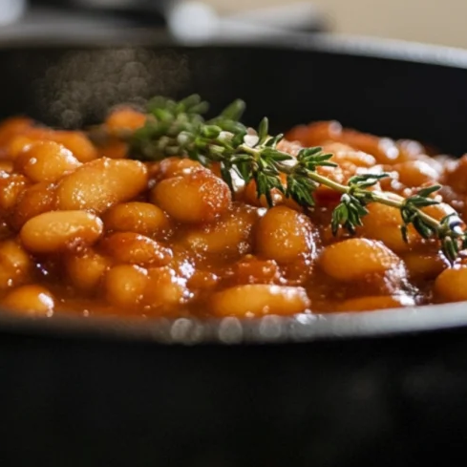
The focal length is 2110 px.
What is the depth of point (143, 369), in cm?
34.8
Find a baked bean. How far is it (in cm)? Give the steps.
Pixel: (259, 300)
Opposite edges: (209, 302), (309, 300)
Size in pixels = sqrt((309 - 209)^2 + (302 - 300)^2) = 100 px
Real size: about 1.9 cm
Distance from the camera = focal length * real size / size in pixels = 2110 * 1.9 / 100 = 40.1 cm
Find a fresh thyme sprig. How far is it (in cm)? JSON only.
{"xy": [285, 169], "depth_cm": 44.4}
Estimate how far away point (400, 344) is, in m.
0.348
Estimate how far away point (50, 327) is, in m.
0.344
